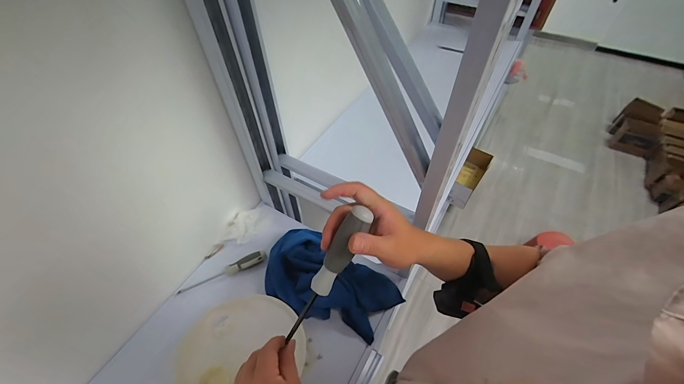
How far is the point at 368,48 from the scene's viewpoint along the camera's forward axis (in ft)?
1.078

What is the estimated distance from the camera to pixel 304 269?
1.927ft

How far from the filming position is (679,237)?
0.772ft

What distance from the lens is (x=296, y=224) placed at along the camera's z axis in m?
0.737

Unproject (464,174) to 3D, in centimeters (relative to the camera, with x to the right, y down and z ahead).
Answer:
(77.0, -10.7, 187.6)

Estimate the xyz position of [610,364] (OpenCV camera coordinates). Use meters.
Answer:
(0.165, 0.106, 0.184)

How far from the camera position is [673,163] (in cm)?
187.7

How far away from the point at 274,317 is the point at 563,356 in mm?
476

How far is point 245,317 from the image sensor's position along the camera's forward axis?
0.570 meters

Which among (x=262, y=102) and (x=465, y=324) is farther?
(x=262, y=102)

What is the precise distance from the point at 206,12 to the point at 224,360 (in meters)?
0.559

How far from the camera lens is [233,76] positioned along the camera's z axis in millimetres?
513

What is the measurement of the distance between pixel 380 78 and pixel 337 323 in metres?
0.460

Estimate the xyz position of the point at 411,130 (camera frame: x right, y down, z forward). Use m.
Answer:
(0.091, -0.080, 0.392)

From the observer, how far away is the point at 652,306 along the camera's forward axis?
208 millimetres

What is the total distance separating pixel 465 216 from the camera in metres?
1.995

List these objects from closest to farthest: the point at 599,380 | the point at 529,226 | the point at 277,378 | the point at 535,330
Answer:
the point at 599,380 < the point at 535,330 < the point at 277,378 < the point at 529,226

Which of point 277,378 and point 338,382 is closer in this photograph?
point 277,378

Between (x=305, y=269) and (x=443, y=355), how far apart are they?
32.0 cm

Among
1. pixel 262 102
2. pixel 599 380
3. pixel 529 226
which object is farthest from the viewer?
pixel 529 226

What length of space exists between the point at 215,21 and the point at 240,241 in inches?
17.70

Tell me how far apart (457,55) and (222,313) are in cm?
136.3

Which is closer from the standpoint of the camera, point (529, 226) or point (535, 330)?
point (535, 330)
